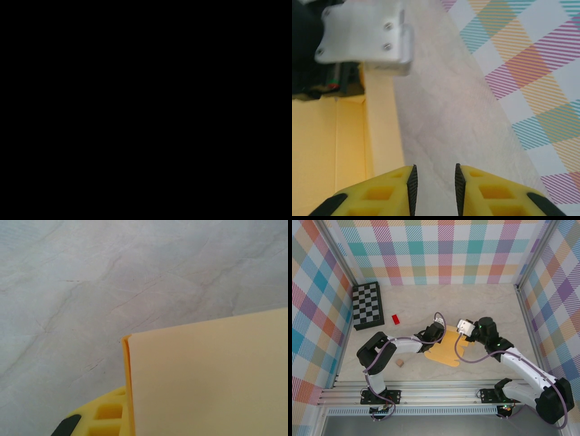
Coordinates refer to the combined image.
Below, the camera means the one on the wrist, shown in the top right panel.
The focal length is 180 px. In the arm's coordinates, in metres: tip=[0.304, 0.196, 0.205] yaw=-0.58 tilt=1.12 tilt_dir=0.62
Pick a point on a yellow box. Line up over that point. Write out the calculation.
Yellow box: pixel (332, 144)
Where the gripper would land: (346, 197)
Error right in the image ≈ -0.034 m
Error up in the image ≈ 0.064 m
Image right, in the arm's axes = (cos(yaw), sin(yaw)) = (cos(-0.58), sin(-0.58)) = (0.836, -0.548)
Image up, in the arm's axes = (-sin(yaw), cos(yaw)) = (0.548, 0.836)
Move = error right * image right + error up * image up = -0.034 * (0.836, -0.548) + 0.064 * (0.548, 0.836) = (0.007, 0.072) m
New position = tip + move = (0.304, 0.196) + (0.007, 0.072) = (0.311, 0.268) m
Distance to move = sqrt(0.007^2 + 0.072^2) = 0.072 m
Lined up already (within 0.02 m)? 0.072 >= 0.02, so no
